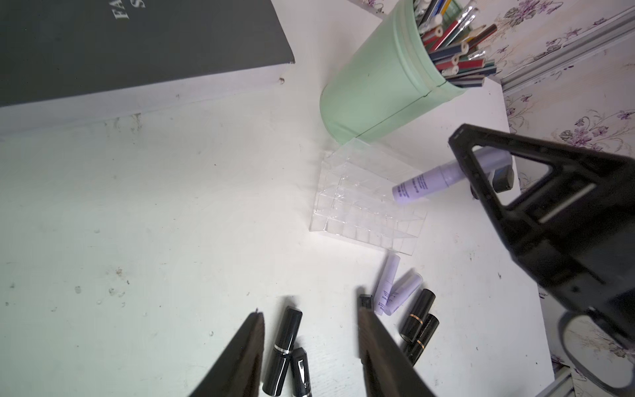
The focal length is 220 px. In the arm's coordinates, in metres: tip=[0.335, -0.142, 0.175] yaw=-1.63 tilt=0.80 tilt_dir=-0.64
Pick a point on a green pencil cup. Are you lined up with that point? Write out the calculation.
Green pencil cup: pixel (389, 86)
Where the gripper would land if it went straight down: (237, 272)
Gap right in the image ≈ 0.110 m
Gap up in the image ≈ 0.169 m
Image right, in the arm's axes = (cos(yaw), sin(yaw)) = (cos(-1.63), sin(-1.63)) = (-0.059, -0.998)
Image up, in the arm's axes = (-sin(yaw), cos(yaw)) = (0.998, -0.059)
Move = gap right × image right + gap up × image up = 0.110 × (-0.059, -0.998) + 0.169 × (0.998, -0.059) = (0.162, -0.120) m
Goal = tip + move = (0.335, -0.142) + (0.162, -0.120) = (0.497, -0.262) m
Distance to move = √(0.162² + (-0.120)²) = 0.202 m
Lined up (within 0.02 m)? 0.202 ≥ 0.02, so no
